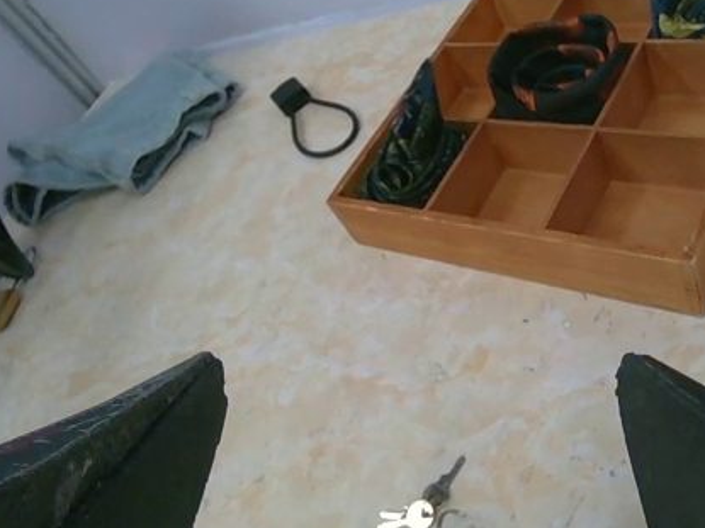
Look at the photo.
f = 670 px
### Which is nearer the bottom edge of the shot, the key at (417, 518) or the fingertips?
The key at (417, 518).

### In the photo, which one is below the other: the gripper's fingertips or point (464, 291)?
The gripper's fingertips.

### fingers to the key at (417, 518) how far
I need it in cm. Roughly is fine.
23 cm.

